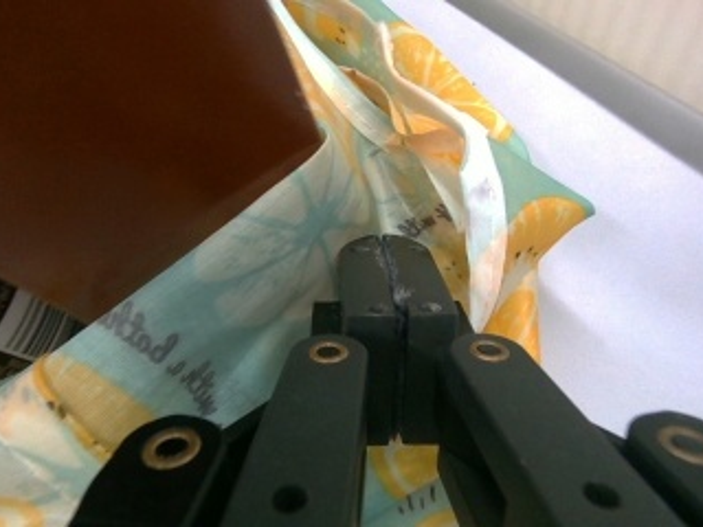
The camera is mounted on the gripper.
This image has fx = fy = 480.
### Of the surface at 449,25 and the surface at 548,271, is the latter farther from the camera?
No

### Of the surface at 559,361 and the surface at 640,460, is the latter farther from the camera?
No

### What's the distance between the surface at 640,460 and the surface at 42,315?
4.7 in

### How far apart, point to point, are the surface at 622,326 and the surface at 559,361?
0.7 in

